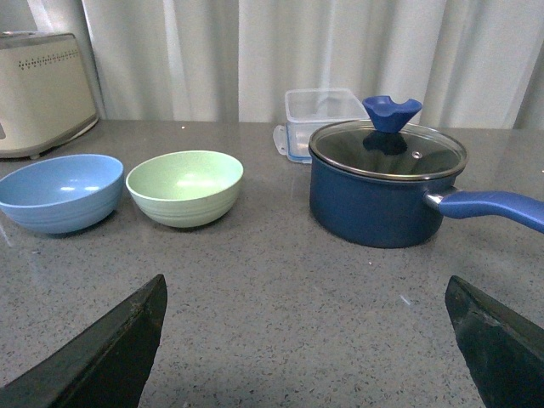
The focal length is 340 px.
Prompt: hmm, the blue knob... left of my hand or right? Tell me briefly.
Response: From what I can see, right.

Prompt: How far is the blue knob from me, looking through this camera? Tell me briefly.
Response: 34.0 centimetres, roughly.

